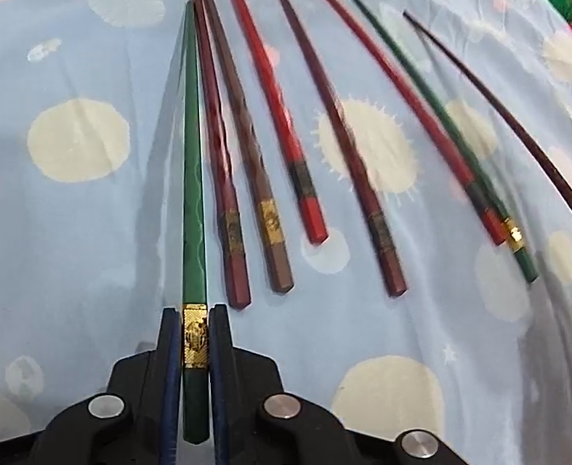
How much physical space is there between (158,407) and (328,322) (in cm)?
11.4

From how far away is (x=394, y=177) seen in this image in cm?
23.1

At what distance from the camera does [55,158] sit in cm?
16.8

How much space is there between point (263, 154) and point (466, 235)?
0.121 meters

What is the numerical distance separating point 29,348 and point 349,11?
11.37 inches

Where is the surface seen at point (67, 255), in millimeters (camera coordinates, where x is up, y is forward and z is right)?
(-9, 153, -81)

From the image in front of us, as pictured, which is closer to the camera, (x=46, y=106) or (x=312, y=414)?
(x=312, y=414)

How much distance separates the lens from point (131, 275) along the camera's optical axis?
0.159m

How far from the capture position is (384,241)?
8.11 inches

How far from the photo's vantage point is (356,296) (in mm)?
192

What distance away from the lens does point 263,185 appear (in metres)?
0.198

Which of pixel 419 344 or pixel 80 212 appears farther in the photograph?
pixel 419 344

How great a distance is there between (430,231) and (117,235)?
0.153 meters

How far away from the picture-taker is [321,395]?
16.5cm

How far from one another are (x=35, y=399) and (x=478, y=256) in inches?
8.66

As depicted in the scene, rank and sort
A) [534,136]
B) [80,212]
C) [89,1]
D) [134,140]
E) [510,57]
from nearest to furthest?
1. [80,212]
2. [134,140]
3. [89,1]
4. [534,136]
5. [510,57]

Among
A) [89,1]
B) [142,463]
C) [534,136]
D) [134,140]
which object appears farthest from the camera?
[534,136]

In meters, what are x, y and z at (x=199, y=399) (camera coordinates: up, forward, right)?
(-0.044, 0.111, -0.021)

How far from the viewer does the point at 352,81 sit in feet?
0.838

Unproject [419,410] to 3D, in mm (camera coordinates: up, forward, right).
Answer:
(-76, 178, 61)

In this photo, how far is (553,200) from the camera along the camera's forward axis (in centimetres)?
28.1

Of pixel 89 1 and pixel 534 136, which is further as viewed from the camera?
pixel 534 136

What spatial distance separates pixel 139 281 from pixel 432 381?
133mm
